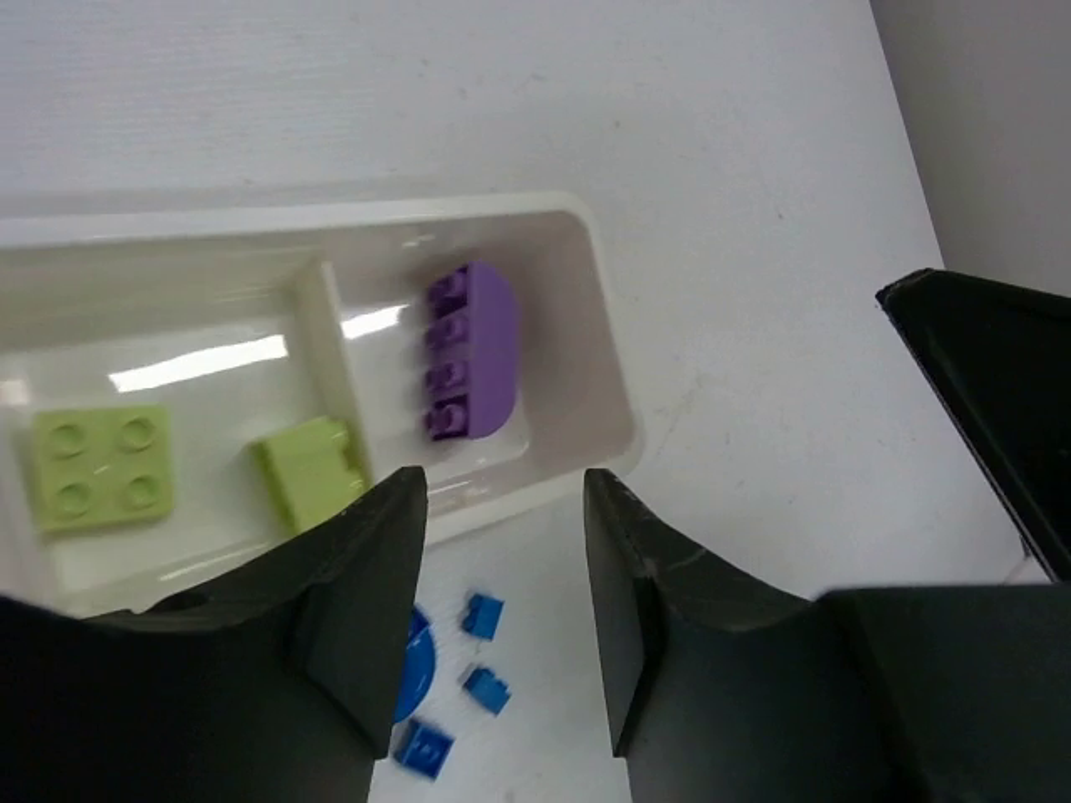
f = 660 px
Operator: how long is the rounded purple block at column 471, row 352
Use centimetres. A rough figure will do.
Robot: 6 cm
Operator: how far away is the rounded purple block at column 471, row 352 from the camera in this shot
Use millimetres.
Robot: 226 mm
